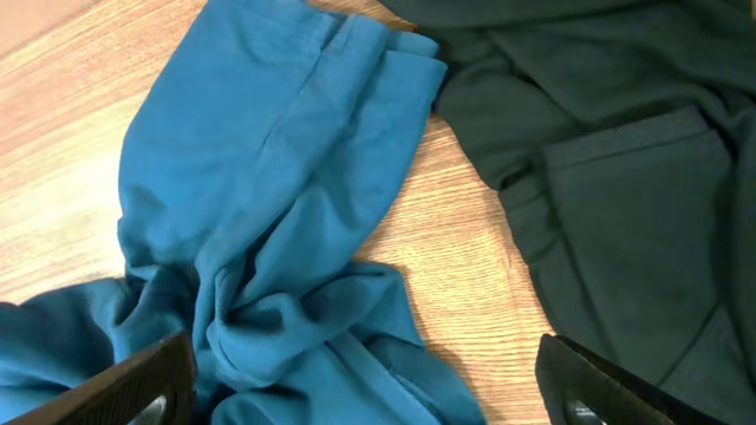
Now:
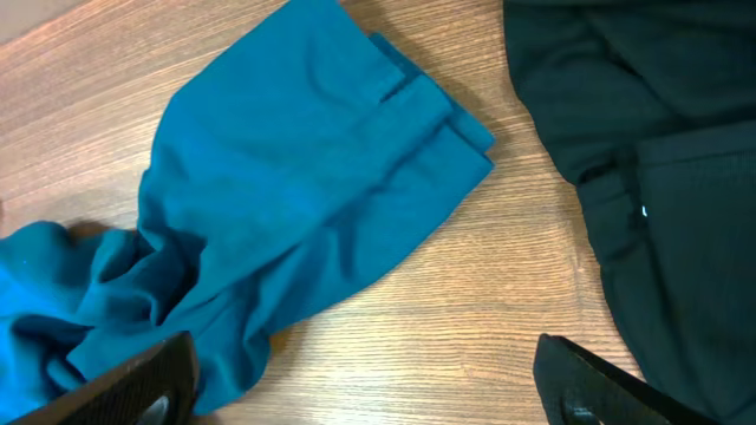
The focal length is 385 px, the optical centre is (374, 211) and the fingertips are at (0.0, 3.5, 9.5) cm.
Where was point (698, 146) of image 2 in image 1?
[595, 148]
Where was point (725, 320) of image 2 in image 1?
[637, 307]
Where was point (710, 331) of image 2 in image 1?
[625, 317]
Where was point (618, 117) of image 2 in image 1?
[527, 126]
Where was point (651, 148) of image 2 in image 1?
[556, 152]
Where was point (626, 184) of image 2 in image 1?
[541, 187]
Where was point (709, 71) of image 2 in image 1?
[598, 80]
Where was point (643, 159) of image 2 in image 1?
[550, 163]
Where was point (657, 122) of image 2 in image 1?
[559, 129]
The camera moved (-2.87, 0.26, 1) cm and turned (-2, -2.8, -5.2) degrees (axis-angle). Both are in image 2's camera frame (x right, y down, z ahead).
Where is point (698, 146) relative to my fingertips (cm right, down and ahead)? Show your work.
In image 1: (595, 148)
Lens distortion: small
Corrected for the turn = (595, 148) rotated by (2, 2.8, 5.2) degrees = (628, 154)
Shift in x = 628 - 698 = -70 px
Pixels from centre = 628 - 374 = 254 px
Depth = (focal length * move right - pixels from centre * move ahead) / shift = (385 * (-2.87) - 254 * 1) / (-70) = (-1104.95 - 254) / (-70) = -1358.95 / (-70) = 19.4 cm
Right of the camera ~ 16.6 cm
Down from the camera ~ -3.3 cm
Offset = (right, down, depth) - fingertips = (16.6, -3.3, 19.4) - (0.0, 3.5, 9.5) = (16.6, -6.8, 9.9) cm
Between the fingers? no
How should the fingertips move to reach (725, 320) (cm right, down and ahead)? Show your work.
In image 1: (637, 307)
Lens distortion: small
Corrected for the turn = (637, 307) rotated by (2, 2.8, 5.2) degrees = (653, 321)
Shift in x = 653 - 725 = -72 px
Pixels from centre = 653 - 374 = 279 px
Depth = (focal length * move right - pixels from centre * move ahead) / shift = (385 * (-2.87) - 279 * 1) / (-72) = (-1104.95 - 279) / (-72) = -1383.95 / (-72) = 19.2 cm
Right of the camera ~ 17.8 cm
Down from the camera ~ 5.5 cm
Offset = (right, down, depth) - fingertips = (17.8, 5.5, 19.2) - (0.0, 3.5, 9.5) = (17.8, 2.0, 9.7) cm
Between the fingers? no
